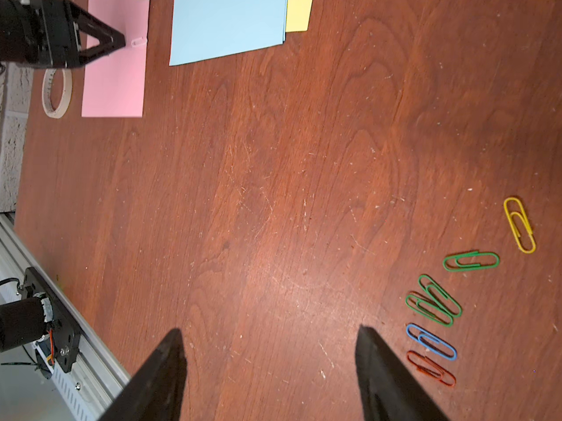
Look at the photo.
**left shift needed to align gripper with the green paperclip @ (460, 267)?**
no

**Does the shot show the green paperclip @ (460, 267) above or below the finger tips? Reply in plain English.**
The green paperclip @ (460, 267) appears above the finger tips in the shot.

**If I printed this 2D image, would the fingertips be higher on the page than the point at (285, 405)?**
Yes.

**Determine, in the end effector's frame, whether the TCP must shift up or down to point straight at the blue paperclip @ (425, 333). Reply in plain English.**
For pointing at the blue paperclip @ (425, 333), the required vertical shift in the gripper frame is down.

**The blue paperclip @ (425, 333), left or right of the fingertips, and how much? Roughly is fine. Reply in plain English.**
Measured sideways from the fingers, the position of the blue paperclip @ (425, 333) is 9cm right.

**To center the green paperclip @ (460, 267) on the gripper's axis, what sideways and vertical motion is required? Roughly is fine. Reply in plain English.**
To center the green paperclip @ (460, 267) on the tool axis, the gripper moves 11cm right and 4cm down.

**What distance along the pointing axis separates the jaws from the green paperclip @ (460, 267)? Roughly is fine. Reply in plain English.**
Projected onto the approach axis, the distance from the fingertips to the green paperclip @ (460, 267) comes to 8cm.

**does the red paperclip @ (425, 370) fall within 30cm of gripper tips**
yes

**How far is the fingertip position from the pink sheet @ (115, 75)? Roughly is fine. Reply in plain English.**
The gap from the gripper tips to the pink sheet @ (115, 75) is around 40cm.

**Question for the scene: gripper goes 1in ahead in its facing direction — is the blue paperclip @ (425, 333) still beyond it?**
yes

